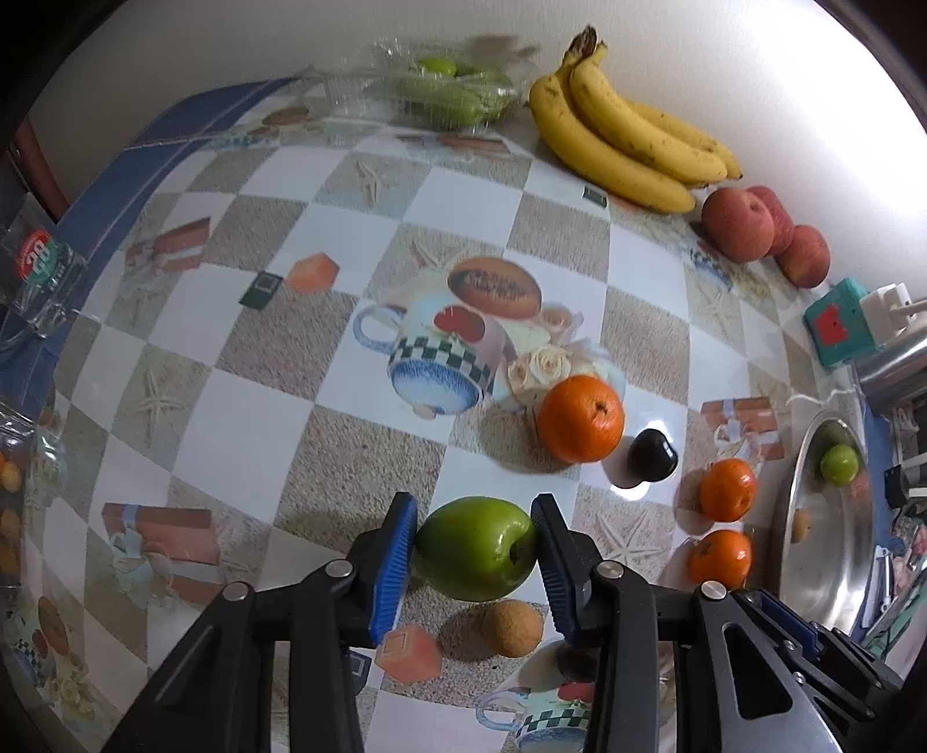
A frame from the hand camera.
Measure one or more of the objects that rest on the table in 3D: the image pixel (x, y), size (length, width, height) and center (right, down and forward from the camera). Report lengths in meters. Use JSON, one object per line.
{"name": "orange fruit", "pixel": [581, 419], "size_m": [0.035, 0.035, 0.031], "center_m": [0.049, 0.021, 0.152]}
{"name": "orange fruit", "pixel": [727, 490], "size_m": [0.032, 0.029, 0.030], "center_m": [0.143, 0.060, 0.151]}

